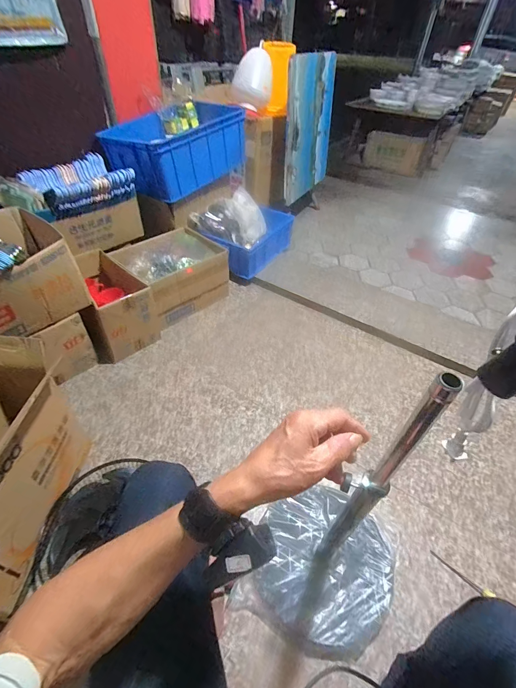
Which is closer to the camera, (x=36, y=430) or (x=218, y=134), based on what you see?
(x=36, y=430)

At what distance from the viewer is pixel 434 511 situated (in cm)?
89.9

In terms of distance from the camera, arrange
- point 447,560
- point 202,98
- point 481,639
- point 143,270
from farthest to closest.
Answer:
point 202,98
point 143,270
point 447,560
point 481,639

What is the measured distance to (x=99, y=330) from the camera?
1.11 m

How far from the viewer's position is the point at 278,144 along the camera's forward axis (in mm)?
1686

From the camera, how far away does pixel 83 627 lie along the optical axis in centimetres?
27.3

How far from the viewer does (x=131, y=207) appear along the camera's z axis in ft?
4.28

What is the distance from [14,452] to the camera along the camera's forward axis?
2.169 ft

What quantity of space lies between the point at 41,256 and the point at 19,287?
9.6cm

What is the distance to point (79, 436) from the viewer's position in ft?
3.09

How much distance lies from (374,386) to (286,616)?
76.4 cm

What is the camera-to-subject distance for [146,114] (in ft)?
4.76

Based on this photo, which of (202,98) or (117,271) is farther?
(202,98)

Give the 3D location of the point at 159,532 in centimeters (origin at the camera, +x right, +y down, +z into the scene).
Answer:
(-9.0, 17.3, 29.6)

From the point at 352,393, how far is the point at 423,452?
0.29 m

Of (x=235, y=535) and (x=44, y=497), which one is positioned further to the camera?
(x=44, y=497)

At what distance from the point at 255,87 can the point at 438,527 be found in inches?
77.34

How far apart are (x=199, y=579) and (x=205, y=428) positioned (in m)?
0.63

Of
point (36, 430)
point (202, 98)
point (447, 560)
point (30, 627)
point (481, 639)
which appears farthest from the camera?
point (202, 98)

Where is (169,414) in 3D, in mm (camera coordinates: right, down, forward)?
(-293, 233, 1071)

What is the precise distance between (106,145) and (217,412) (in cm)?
116.5

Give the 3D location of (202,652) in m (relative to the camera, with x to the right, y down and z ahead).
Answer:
(-0.068, 0.376, 0.393)

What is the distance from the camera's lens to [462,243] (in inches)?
83.76
